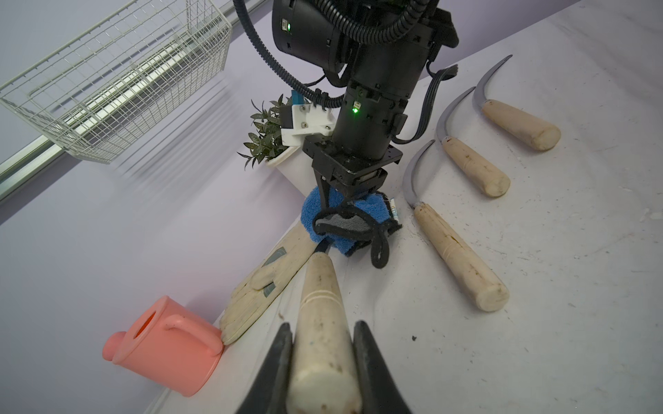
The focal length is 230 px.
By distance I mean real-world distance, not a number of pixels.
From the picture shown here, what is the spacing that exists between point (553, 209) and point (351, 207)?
170 mm

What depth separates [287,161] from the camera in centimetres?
40.4

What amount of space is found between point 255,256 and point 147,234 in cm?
21.1

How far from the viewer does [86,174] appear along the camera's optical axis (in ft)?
1.315

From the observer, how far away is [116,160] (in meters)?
0.419

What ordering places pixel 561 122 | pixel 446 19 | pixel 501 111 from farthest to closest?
pixel 501 111
pixel 561 122
pixel 446 19

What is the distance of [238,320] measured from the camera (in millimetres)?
378

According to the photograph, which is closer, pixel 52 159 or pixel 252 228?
pixel 52 159

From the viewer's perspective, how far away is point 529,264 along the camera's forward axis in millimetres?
177

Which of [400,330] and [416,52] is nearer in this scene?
[416,52]

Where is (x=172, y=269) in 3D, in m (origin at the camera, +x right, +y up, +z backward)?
(-0.310, -0.125, -0.468)

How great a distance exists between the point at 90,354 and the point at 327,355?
1.913 feet

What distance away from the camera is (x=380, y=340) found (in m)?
0.215

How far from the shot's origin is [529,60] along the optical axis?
14.11 inches

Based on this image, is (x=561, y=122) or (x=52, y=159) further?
(x=52, y=159)

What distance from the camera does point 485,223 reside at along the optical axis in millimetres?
223

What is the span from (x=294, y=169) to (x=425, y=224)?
0.245 meters

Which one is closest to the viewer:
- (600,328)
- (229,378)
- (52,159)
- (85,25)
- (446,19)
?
(600,328)

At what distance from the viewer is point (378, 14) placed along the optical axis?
0.551ft

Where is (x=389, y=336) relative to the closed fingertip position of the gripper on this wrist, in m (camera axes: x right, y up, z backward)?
(0.057, -0.063, -0.117)

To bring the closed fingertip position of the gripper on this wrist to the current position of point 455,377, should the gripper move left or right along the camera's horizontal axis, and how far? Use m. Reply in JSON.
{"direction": "right", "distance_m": 0.089}

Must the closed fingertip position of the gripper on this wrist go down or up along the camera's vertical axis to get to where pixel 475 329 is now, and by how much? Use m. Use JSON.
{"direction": "down", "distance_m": 0.037}

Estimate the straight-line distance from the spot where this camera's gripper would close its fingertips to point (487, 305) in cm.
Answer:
13.6

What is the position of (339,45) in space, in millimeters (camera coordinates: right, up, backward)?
(11, 120, -188)

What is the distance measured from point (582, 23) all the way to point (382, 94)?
0.382 metres

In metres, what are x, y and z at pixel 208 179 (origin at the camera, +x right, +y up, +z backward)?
(-0.249, 0.048, -0.493)

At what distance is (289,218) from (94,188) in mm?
364
